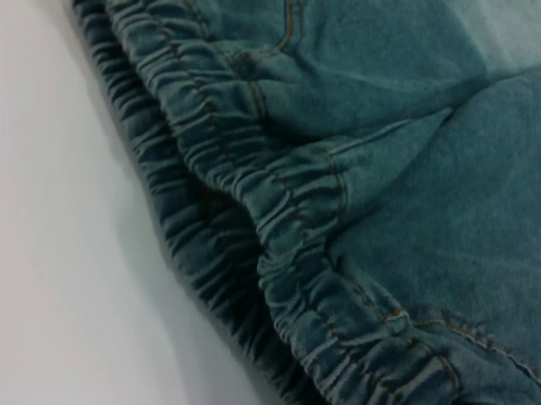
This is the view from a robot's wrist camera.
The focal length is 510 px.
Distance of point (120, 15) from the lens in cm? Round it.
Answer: 21
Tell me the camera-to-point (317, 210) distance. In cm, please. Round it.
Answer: 21
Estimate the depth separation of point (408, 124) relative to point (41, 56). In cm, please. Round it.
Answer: 6
